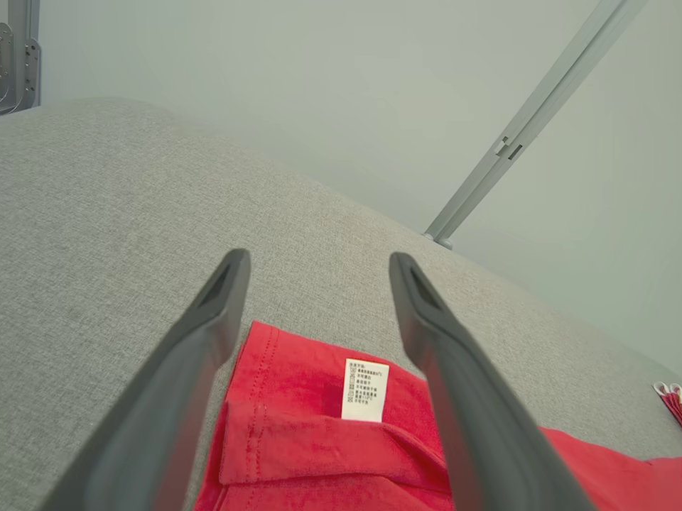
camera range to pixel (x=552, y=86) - 0.650 meters.
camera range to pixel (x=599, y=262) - 0.854 meters.
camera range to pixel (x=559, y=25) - 0.592 meters.
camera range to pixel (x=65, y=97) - 0.688 meters.
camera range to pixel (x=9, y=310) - 0.166 meters.
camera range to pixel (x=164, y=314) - 0.205 meters.
